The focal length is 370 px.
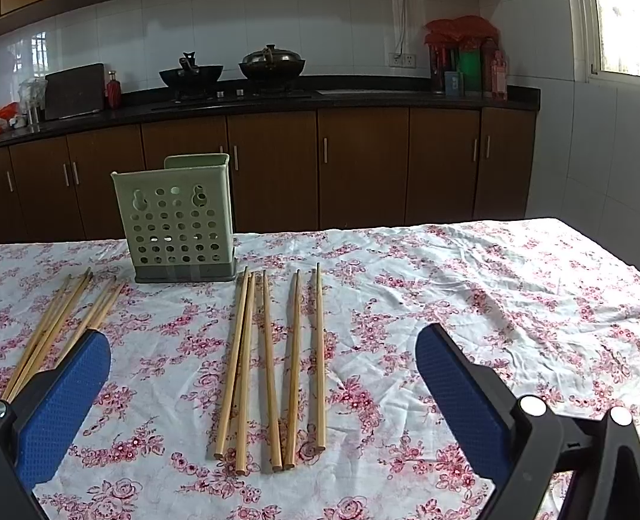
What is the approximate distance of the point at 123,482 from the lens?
188mm

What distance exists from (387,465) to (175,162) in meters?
0.39

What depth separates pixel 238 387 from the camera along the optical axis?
28.3 centimetres

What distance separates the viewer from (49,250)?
1.580 ft

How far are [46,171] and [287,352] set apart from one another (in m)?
1.66

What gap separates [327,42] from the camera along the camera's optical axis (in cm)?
178.3

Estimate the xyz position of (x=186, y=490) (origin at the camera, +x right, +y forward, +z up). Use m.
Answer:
(-0.078, 0.193, -0.152)

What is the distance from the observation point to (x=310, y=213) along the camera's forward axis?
1634mm

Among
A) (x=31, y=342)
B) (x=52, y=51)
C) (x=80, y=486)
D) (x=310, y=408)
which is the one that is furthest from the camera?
(x=52, y=51)

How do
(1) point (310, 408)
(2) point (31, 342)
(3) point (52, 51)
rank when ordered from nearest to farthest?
(1) point (310, 408)
(2) point (31, 342)
(3) point (52, 51)

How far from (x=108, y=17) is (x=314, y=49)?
1.23 metres

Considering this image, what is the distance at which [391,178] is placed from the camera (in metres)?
1.61

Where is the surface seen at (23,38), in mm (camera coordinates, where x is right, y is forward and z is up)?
(-1811, 1419, 1368)

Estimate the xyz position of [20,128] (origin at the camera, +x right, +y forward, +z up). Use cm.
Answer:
(-171.8, 151.2, 73.7)

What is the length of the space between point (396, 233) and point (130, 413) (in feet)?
1.47

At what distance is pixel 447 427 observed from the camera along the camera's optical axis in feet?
0.81

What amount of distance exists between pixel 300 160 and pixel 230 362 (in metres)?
1.31

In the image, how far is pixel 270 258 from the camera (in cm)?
48.2

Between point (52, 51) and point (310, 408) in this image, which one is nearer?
point (310, 408)

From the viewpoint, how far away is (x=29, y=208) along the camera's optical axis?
1.39 metres

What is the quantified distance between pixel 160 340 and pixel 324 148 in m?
1.31

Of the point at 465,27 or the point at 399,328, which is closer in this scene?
the point at 399,328

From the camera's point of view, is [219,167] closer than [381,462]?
No
